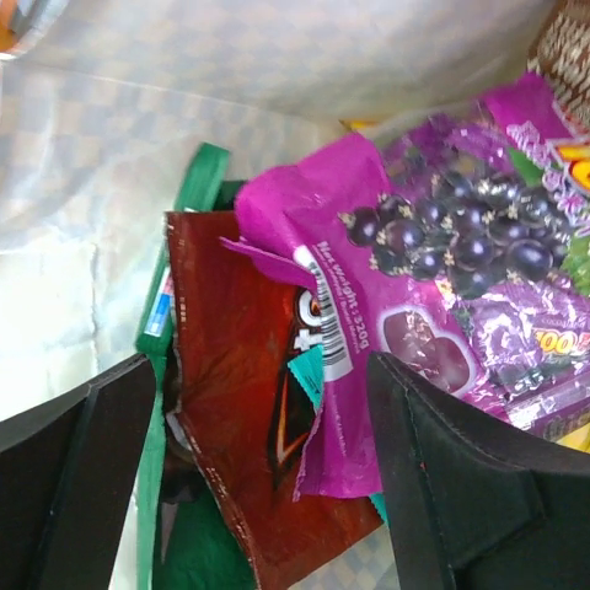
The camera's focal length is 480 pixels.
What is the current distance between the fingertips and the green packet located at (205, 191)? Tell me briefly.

Roughly 8.5 cm.

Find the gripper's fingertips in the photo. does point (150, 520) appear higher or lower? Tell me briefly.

Point (150, 520) is lower in the photo.

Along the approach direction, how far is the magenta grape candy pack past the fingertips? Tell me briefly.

4.4 cm in the pointing direction.

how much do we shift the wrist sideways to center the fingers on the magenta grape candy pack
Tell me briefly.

Around 8.3 cm to the right.

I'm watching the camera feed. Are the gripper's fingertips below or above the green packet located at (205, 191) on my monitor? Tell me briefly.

The gripper's fingertips appear below the green packet located at (205, 191) in the camera image.

